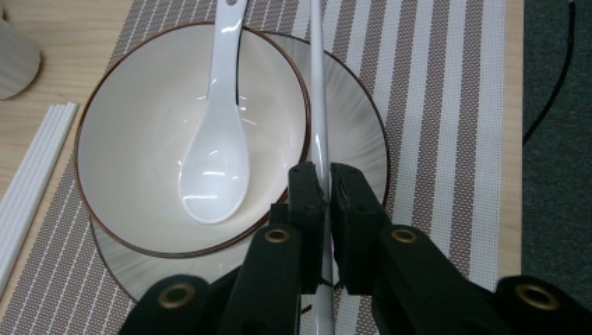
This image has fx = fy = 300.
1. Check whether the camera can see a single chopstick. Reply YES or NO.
YES
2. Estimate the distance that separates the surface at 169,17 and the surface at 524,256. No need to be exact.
In the real scene, the surface at 169,17 and the surface at 524,256 are separated by 86 centimetres, point to point.
